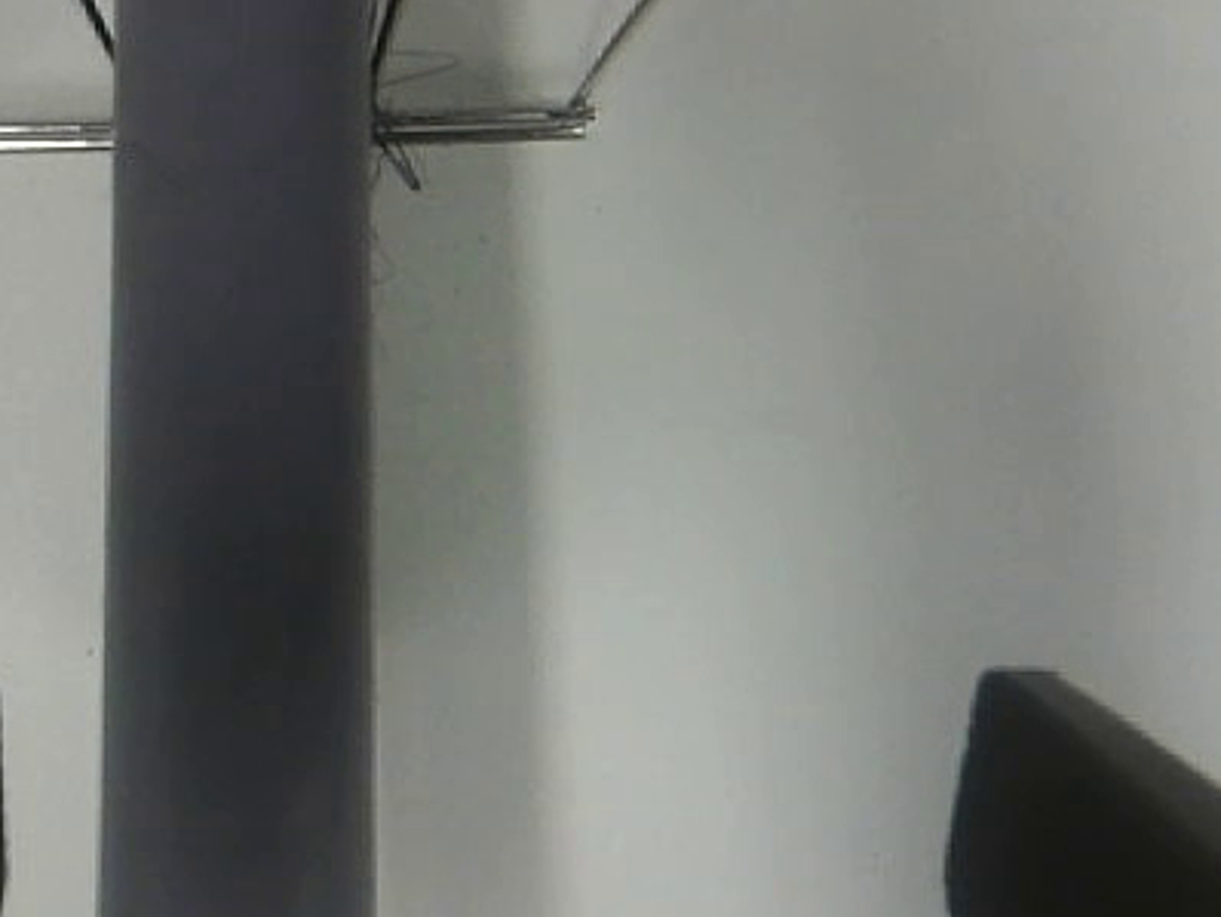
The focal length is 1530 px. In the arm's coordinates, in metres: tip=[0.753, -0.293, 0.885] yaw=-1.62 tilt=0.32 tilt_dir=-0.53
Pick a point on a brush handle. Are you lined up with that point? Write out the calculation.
Brush handle: pixel (237, 501)
Where the gripper would land: (330, 493)
Error right in the picture ≈ -0.018 m
Error up in the picture ≈ 0.017 m
Picture right, in the arm's axes = (cos(yaw), sin(yaw)) = (cos(-1.62), sin(-1.62)) = (-0.049, -0.999)
Picture up, in the arm's axes = (-sin(yaw), cos(yaw)) = (0.999, -0.049)
Move = error right × picture right + error up × picture up = -0.018 × (-0.049, -0.999) + 0.017 × (0.999, -0.049) = (0.018, 0.017) m
Target = tip + move = (0.753, -0.293) + (0.018, 0.017) = (0.771, -0.276) m
Length of the move = √(0.018² + 0.017²) = 0.025 m
Lined up (within 0.02 m)? 0.025 ≥ 0.02, so no
